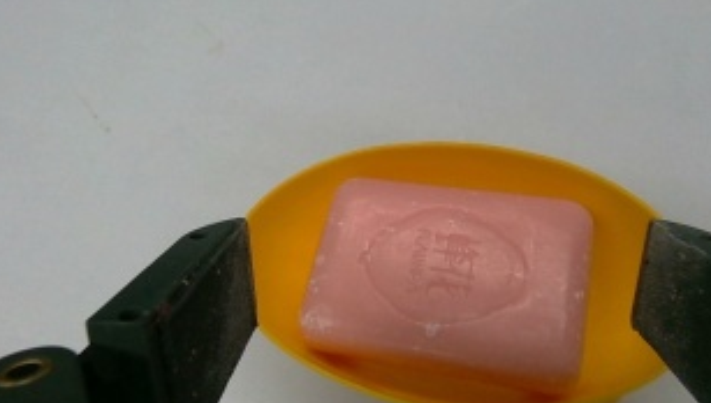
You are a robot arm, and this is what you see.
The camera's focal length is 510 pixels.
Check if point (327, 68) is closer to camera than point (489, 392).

No

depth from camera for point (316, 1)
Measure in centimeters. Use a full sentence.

The estimated depth of point (316, 1) from the camera is 28.0 cm.

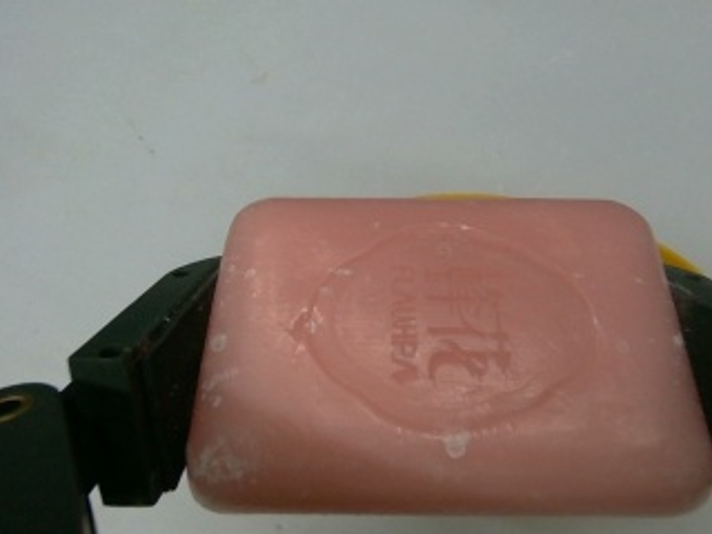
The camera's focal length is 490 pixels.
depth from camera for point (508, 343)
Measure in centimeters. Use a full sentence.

The estimated depth of point (508, 343) from the camera is 6.9 cm.

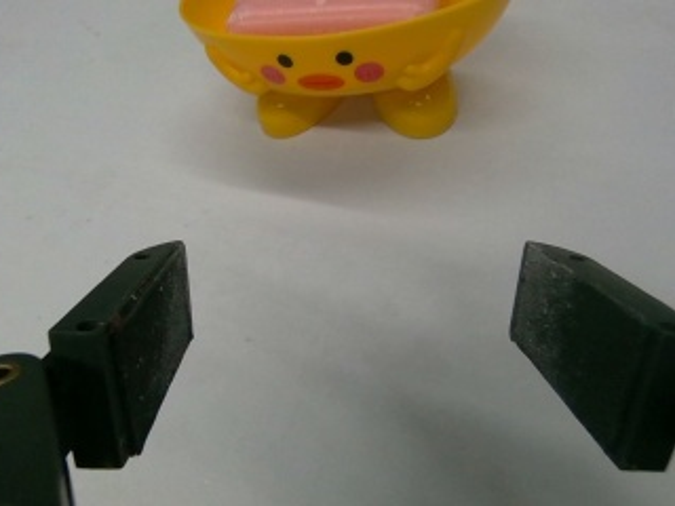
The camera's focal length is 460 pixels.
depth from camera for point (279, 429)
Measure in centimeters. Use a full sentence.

The estimated depth of point (279, 429) from the camera is 14.0 cm.

